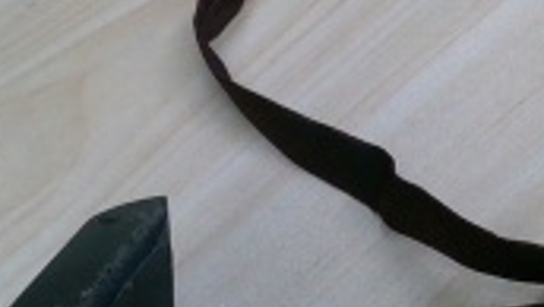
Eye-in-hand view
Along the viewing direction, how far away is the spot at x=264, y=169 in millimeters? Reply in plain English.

Measured from the camera, the spot at x=264, y=169 is 168 millimetres away.

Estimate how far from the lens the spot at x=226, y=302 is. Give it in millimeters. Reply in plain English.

The depth at the spot at x=226, y=302 is 152 millimetres.

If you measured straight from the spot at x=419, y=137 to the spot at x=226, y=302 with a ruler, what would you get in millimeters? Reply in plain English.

The vector from the spot at x=419, y=137 to the spot at x=226, y=302 has a length of 61 millimetres.

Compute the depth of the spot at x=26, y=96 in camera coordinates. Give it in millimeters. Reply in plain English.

Measured from the camera, the spot at x=26, y=96 is 189 millimetres away.

